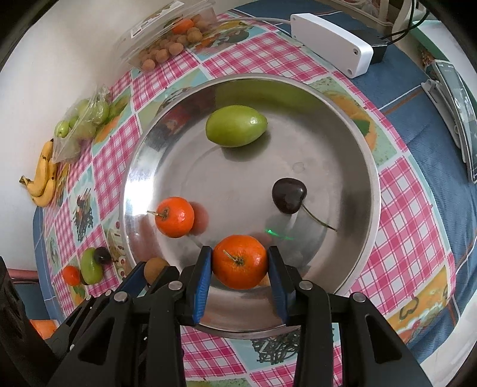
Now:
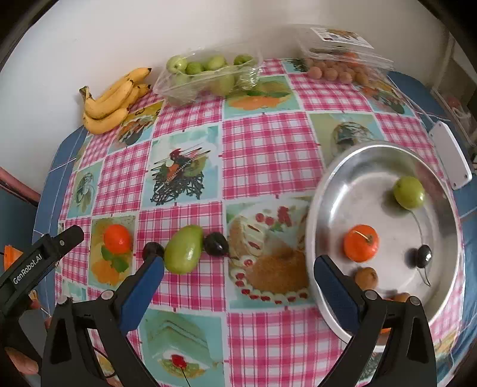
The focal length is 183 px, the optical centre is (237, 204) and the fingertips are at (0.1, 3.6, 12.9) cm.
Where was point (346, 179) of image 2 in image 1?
[157, 157]
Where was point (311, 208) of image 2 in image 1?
[121, 207]
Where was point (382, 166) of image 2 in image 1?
[202, 115]
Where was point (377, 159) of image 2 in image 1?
[191, 113]
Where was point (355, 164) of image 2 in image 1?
[161, 136]
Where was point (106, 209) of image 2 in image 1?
[65, 258]
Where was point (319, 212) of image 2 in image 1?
[127, 207]
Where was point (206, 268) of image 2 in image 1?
[109, 274]
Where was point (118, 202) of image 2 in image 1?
[68, 250]
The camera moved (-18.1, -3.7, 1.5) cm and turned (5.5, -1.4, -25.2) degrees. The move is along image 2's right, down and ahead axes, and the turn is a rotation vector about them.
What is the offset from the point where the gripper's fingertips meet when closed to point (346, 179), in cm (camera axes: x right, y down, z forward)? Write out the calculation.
Same point in image 1: (157, 157)
Lens distortion: too large to triangulate
Depth by eye ≈ 17.7 cm
Right of the camera ≈ 12.1 cm
Down from the camera ≈ -2.9 cm
Offset = (right, down, depth) − fingertips = (12.1, -2.9, 17.7) − (0.1, 3.6, 12.9) = (12.0, -6.5, 4.8) cm
Would the fingertips close on that exact spot? no
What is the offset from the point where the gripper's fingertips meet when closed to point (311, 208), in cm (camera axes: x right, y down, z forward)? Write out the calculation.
Same point in image 1: (121, 207)
Lens distortion: too large to triangulate
Depth by eye ≈ 15.7 cm
Right of the camera ≈ 6.7 cm
Down from the camera ≈ 0.3 cm
Offset = (right, down, depth) − fingertips = (6.7, 0.3, 15.7) − (0.1, 3.6, 12.9) = (6.6, -3.3, 2.8) cm
Would the fingertips close on that exact spot? no
